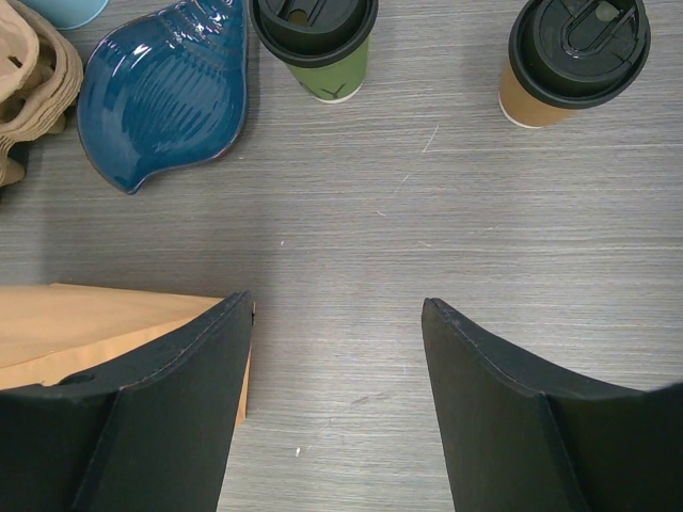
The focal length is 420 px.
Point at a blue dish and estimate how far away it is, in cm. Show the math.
Position in the image: (162, 101)
Edge pixels: (78, 131), (246, 57)
Size in the image = √((246 - 78)² + (131 - 57)²) = 184 px
Physical size ≈ 17.0 cm
Depth = focal length × physical size / size in the image = 420 × 17.0 / 184 = 38.8 cm
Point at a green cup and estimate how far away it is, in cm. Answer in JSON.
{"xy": [318, 37], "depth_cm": 27.1}
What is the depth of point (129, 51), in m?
0.385
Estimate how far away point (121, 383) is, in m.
0.069
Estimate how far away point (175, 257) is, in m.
0.403
